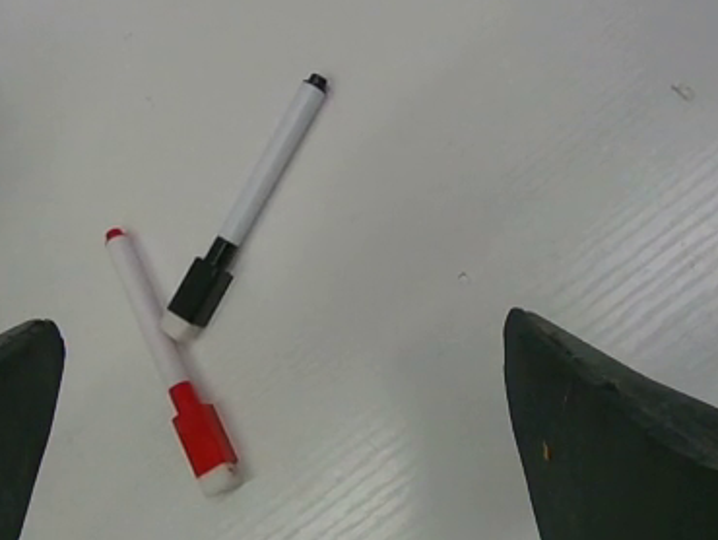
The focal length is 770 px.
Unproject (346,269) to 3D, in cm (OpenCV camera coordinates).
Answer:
(-0.5, -0.1, 27.4)

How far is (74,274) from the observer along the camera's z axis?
31.0 centimetres

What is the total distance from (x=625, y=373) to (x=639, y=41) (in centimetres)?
17.8

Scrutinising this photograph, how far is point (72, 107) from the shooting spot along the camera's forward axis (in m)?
0.328

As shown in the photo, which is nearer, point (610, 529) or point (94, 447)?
point (610, 529)

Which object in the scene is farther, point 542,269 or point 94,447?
point 94,447

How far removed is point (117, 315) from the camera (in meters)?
0.300

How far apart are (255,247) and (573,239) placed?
113 mm

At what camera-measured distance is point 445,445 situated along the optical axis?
0.252m

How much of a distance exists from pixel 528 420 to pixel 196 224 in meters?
0.189

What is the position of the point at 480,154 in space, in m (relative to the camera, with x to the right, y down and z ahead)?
(0.041, -0.040, 0.266)

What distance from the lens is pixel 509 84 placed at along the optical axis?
0.878 ft

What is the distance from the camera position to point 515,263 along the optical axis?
256mm

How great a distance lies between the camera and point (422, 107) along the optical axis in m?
0.276

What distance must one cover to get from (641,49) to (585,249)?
70 millimetres

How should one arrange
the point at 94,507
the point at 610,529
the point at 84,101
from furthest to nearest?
the point at 84,101
the point at 94,507
the point at 610,529

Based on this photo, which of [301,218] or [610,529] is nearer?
[610,529]

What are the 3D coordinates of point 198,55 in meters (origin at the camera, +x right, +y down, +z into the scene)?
(-0.067, -0.089, 0.311)

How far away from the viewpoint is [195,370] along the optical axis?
0.934 ft

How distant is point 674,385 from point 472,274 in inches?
2.72

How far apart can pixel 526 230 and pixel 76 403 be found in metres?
0.184

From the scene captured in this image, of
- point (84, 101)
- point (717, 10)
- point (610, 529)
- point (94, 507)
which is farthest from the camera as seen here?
point (84, 101)

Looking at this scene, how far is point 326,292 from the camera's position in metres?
0.274
